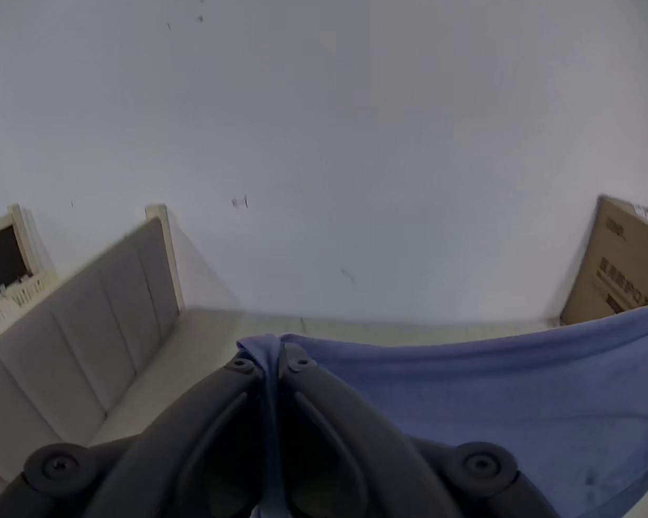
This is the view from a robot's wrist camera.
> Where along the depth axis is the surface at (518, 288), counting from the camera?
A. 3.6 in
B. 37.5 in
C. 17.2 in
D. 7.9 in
B. 37.5 in
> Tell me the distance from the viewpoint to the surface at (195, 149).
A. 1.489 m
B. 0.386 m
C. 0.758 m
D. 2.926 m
C. 0.758 m
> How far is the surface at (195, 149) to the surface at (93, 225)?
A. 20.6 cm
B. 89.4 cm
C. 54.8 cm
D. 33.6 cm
C. 54.8 cm
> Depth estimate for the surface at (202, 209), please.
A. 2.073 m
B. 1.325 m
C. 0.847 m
C. 0.847 m
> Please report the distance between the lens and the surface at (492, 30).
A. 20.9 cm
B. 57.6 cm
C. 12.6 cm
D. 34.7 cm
B. 57.6 cm
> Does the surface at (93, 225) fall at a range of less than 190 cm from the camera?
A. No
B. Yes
B. Yes
